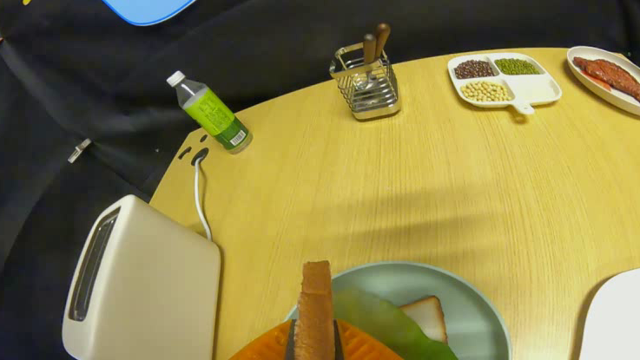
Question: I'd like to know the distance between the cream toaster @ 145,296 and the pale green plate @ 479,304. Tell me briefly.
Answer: roughly 11.6 in

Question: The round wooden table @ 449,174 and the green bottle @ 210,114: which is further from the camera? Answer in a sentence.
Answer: The green bottle, it's more distant.

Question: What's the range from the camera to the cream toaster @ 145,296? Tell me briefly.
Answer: 8.3 in from the camera.

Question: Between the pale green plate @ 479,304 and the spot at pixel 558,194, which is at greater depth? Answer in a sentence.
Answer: The farther one is the spot at pixel 558,194.

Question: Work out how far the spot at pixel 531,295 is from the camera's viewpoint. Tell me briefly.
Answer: Maybe 6.6 in.

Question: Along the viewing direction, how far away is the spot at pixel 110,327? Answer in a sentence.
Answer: I'd say 6.5 in.

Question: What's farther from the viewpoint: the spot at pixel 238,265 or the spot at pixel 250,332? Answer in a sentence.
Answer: I think the spot at pixel 238,265.

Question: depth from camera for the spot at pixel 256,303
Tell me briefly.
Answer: About 11.1 in from the camera.

